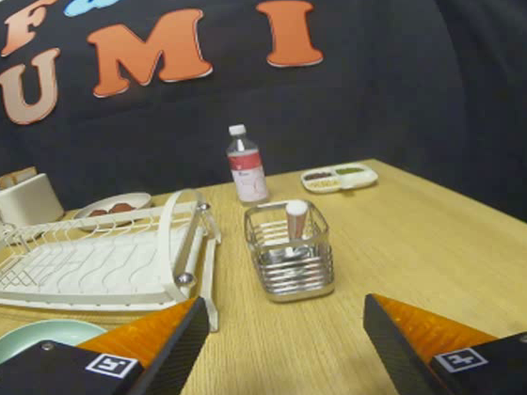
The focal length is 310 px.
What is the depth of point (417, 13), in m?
0.704
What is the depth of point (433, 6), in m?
0.689
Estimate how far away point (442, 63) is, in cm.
76.4
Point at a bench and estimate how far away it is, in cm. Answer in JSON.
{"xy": [465, 260], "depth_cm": 29.2}
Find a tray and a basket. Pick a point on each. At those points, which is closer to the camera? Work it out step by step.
Tray: at (338, 177), depth ≈ 65.2 cm
Basket: at (290, 251), depth ≈ 30.1 cm
Comparison: 30.1 < 65.2
Closer to the camera: basket
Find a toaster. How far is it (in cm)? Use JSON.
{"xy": [21, 203], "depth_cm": 51.4}
